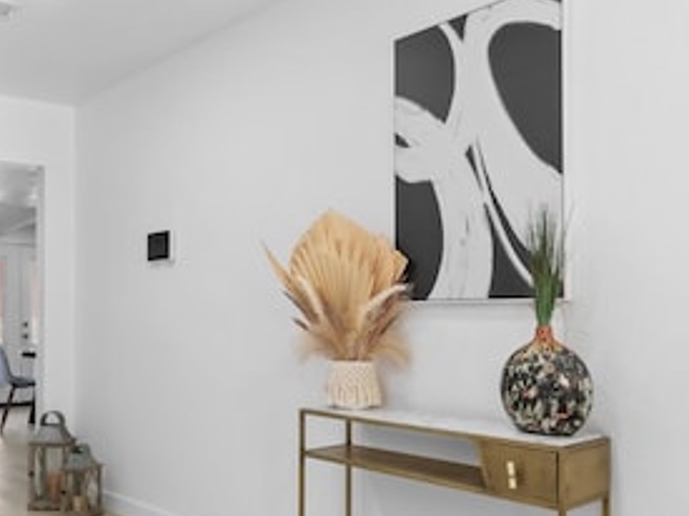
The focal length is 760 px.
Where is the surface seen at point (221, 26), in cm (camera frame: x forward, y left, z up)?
(367, 60, 110)

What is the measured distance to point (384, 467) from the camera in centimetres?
251

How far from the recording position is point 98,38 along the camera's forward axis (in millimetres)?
3686

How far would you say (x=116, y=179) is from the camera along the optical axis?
436cm

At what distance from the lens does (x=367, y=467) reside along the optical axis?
252 cm

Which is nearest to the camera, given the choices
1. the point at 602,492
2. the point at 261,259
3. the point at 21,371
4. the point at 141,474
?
the point at 602,492

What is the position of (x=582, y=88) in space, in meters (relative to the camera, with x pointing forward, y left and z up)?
(2.41, -0.66, 0.48)

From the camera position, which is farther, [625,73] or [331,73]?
[331,73]

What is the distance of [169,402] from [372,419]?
172 cm

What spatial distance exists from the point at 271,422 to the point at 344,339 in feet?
2.64

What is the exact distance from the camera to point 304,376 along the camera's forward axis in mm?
3189

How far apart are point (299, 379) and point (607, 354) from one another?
1.31 m

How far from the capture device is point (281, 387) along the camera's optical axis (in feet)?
10.8

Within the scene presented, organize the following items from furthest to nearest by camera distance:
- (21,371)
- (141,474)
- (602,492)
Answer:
1. (21,371)
2. (141,474)
3. (602,492)

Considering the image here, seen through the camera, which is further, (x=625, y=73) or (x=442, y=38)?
(x=442, y=38)

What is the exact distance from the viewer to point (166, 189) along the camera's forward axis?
400cm

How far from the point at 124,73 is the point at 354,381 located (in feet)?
8.14

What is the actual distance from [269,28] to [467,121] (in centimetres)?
124

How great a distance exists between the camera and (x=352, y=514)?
2.92 m

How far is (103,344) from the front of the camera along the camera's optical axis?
4426mm

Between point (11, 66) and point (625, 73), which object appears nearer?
point (625, 73)

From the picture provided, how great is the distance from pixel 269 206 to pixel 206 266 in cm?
53

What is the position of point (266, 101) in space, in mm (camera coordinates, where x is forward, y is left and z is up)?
(3456, 365, 696)
